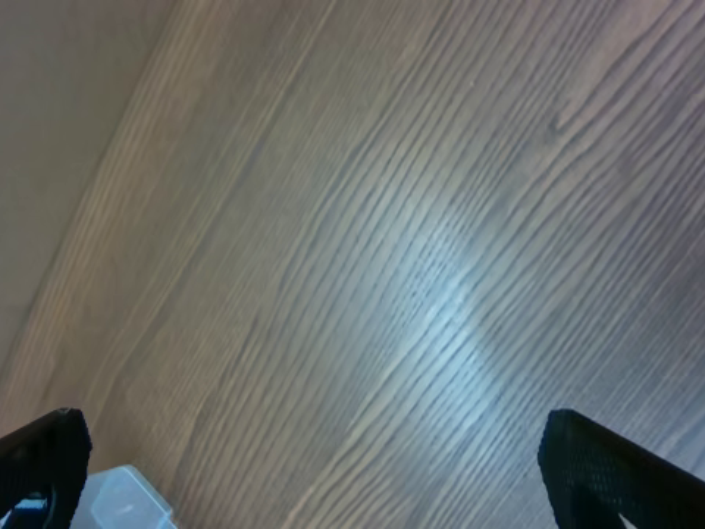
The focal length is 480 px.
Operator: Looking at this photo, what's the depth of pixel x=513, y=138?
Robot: 344 millimetres.
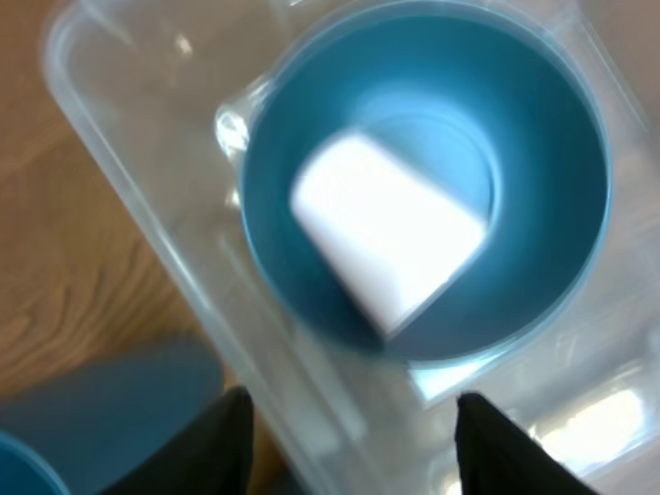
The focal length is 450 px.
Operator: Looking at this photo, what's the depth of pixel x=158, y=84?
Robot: 312 millimetres.
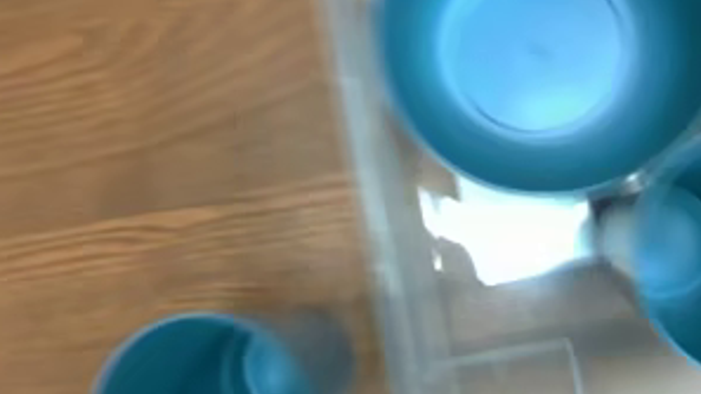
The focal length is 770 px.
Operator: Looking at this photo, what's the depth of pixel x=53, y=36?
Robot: 496 millimetres.
